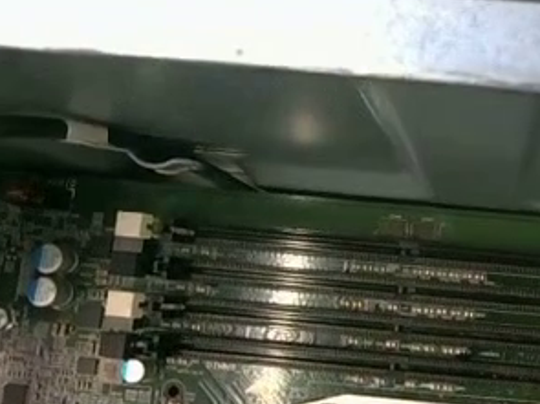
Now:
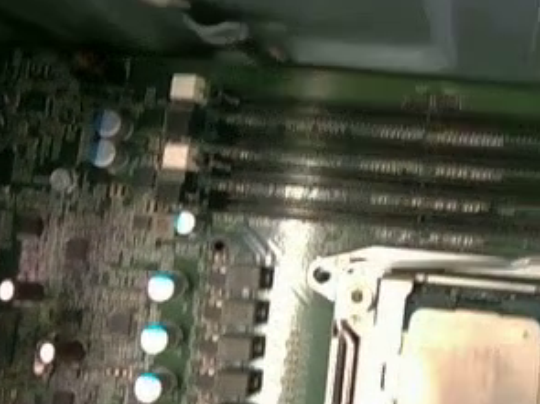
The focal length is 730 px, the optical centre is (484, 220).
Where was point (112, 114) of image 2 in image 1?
[53, 248]
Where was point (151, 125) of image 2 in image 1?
[98, 255]
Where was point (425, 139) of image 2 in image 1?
[400, 274]
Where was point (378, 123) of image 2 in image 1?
[348, 255]
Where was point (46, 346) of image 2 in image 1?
out of view
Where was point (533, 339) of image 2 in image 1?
out of view
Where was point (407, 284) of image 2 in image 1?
out of view
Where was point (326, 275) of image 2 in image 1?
out of view
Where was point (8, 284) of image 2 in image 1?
out of view
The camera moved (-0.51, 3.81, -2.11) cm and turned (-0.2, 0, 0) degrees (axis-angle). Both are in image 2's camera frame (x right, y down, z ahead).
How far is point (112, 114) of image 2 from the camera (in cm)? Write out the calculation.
Match in image 1: (53, 248)
Lens distortion: too large to triangulate
Depth ≈ 21.2 cm
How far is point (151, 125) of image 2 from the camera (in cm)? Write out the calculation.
Match in image 1: (98, 255)
Lens distortion: small
With the camera's turn undone = (98, 255) rotated by (0.2, 0, 0) degrees = (98, 252)
Shift in y = 252 - 125 = 127 px
Pixels from centre = 252 - 220 = 32 px
Depth = (focal length * move down - pixels from centre * move ahead) / shift = (730 * 3.81 - 32 * (-2.11)) / 127 = (2781.3 - (-67.52)) / 127 = 2848.82 / 127 = 22.4 cm
